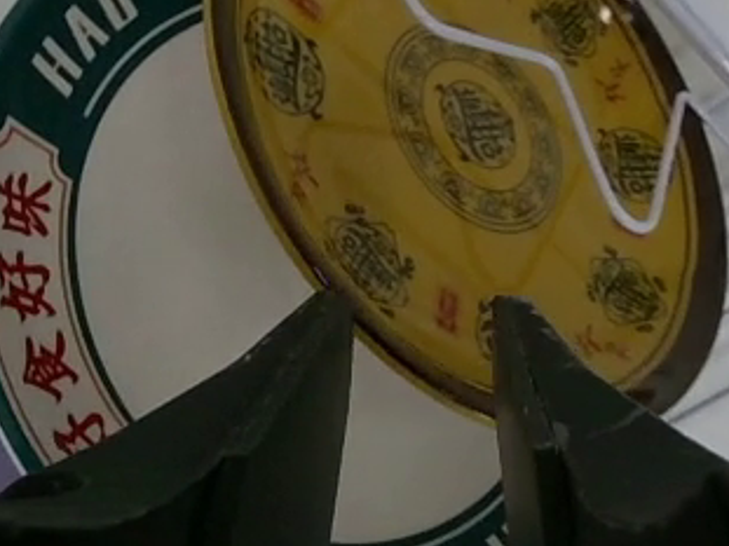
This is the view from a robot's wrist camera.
* **viewer distance to point <223, 162>:** 20.4 cm.
* **measured depth of point <331, 437>:** 14.3 cm.
* **nearer of point <287, 345> and point <437, 24>:** Point <287, 345>.
* **estimated depth of point <387, 45>:** 18.9 cm.
* **point <383, 99> distance from point <287, 345>:** 8.0 cm.
